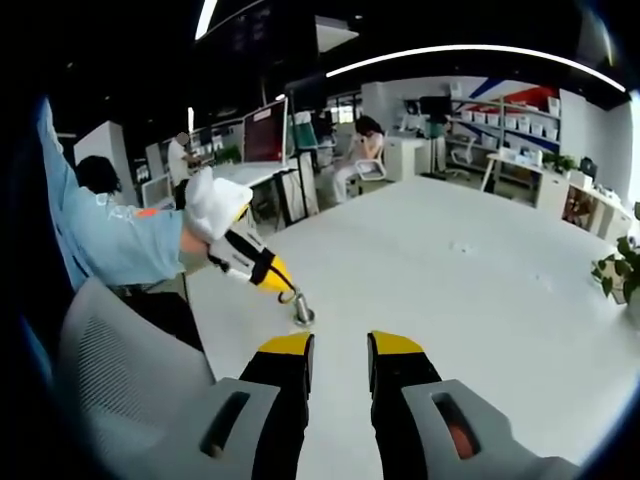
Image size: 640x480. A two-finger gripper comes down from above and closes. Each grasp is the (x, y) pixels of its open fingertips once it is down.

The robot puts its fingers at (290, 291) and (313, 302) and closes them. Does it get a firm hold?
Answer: Yes

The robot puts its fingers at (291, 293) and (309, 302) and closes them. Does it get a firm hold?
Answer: Yes

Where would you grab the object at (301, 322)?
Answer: [[282, 299], [317, 297]]

